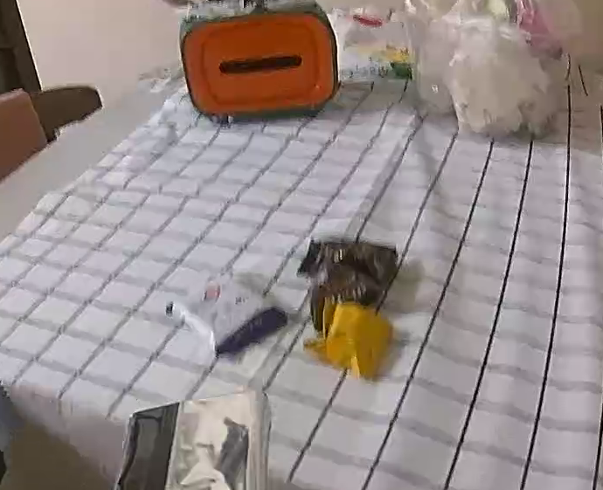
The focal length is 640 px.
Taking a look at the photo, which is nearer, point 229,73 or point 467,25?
point 467,25

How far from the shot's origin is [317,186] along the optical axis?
2.263 feet

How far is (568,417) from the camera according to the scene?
0.41 m

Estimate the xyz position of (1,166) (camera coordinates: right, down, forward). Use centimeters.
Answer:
(-45.4, -13.8, 93.1)

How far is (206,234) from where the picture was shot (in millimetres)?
624

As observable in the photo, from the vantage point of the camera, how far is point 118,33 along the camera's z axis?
4.303 ft

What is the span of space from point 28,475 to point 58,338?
0.579ft

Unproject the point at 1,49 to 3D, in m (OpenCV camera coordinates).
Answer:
(-1.489, -1.094, 3.050)

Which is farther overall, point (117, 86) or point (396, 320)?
point (117, 86)

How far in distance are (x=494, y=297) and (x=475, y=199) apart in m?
0.16

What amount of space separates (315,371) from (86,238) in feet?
0.99

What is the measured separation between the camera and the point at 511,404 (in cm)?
42.6

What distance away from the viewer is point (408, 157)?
0.74m

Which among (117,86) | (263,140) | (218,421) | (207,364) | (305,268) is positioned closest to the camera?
(218,421)

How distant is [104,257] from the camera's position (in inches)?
23.72

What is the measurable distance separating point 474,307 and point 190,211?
30.4cm

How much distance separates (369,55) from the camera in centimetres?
98.9

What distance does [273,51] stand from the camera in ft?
2.59

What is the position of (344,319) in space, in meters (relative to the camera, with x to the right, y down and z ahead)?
(0.032, 0.053, 0.472)

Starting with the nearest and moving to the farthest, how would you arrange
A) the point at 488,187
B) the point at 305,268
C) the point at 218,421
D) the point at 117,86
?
the point at 218,421
the point at 305,268
the point at 488,187
the point at 117,86

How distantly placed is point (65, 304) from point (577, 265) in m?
0.46

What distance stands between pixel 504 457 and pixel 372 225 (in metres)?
0.28

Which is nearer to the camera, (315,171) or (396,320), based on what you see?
(396,320)
